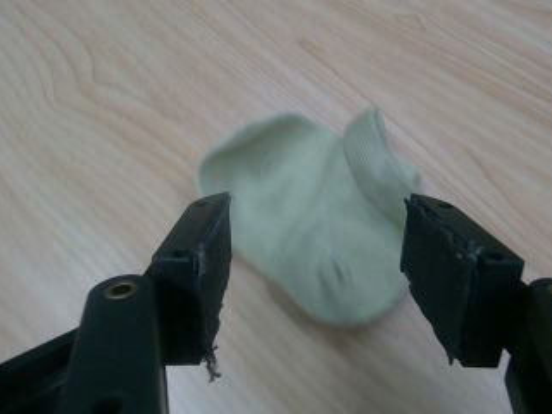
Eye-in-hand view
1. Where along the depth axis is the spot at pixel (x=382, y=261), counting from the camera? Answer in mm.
162 millimeters
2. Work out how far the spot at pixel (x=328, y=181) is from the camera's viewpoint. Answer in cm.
17.4 centimeters
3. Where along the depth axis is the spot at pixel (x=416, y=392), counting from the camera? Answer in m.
0.146 meters
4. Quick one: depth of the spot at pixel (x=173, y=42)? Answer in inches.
9.3 inches
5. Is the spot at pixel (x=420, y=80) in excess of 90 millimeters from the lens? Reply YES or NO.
YES
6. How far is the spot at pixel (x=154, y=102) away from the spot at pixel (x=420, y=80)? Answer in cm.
15.2 centimeters
